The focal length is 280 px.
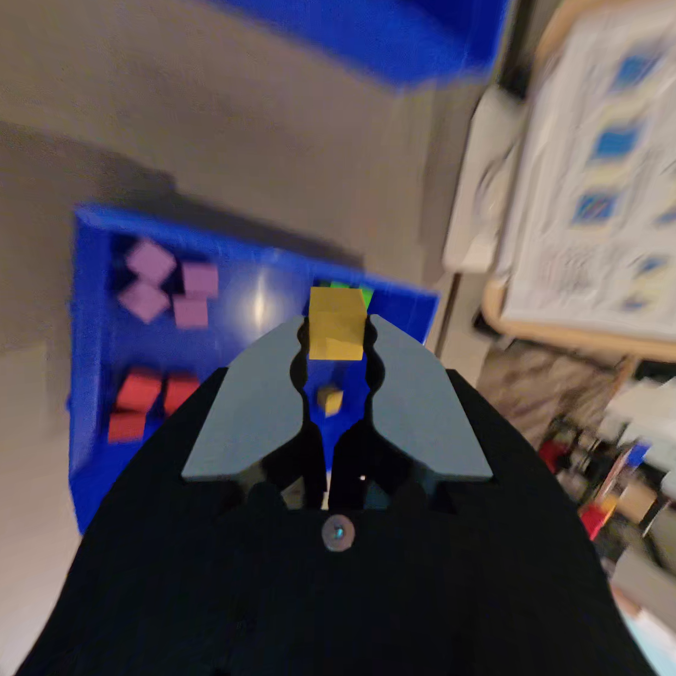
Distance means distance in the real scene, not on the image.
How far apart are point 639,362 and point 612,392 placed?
302mm

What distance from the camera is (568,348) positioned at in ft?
9.645

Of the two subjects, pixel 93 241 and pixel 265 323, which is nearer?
pixel 93 241

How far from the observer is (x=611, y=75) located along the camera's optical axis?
25.7 cm

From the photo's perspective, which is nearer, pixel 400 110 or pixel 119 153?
pixel 119 153

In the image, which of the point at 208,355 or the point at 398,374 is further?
the point at 208,355

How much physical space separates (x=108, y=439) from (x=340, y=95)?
0.379 m

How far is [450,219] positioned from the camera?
0.411m

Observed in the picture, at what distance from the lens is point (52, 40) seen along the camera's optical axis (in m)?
0.175

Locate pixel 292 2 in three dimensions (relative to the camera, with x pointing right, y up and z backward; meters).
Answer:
(-0.030, 0.222, -0.187)

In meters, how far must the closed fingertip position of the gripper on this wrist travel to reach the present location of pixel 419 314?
0.192

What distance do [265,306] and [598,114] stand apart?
0.371m

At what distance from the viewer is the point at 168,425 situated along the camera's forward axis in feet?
0.242

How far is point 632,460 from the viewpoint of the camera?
3.214 meters

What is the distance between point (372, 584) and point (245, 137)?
0.304m

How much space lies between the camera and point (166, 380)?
0.275 metres

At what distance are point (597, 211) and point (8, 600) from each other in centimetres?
69.4

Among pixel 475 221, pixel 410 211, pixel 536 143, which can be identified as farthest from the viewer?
pixel 475 221

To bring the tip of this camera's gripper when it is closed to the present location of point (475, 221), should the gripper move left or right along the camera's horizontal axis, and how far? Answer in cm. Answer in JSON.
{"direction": "right", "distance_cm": 21.2}

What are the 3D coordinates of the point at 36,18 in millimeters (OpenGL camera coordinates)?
(-180, 190, -169)

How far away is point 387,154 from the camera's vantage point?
0.323m

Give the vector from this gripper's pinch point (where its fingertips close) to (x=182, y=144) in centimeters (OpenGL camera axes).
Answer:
(-12.3, 14.5, -8.0)

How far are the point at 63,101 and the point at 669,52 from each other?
47.1 centimetres

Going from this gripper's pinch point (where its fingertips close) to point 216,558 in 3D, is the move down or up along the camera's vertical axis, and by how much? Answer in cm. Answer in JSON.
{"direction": "down", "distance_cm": 4.4}

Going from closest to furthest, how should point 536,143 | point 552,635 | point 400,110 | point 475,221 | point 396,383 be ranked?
1. point 552,635
2. point 396,383
3. point 536,143
4. point 400,110
5. point 475,221

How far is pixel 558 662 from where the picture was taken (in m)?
0.038

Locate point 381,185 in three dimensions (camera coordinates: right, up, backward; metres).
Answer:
(0.051, 0.179, -0.333)
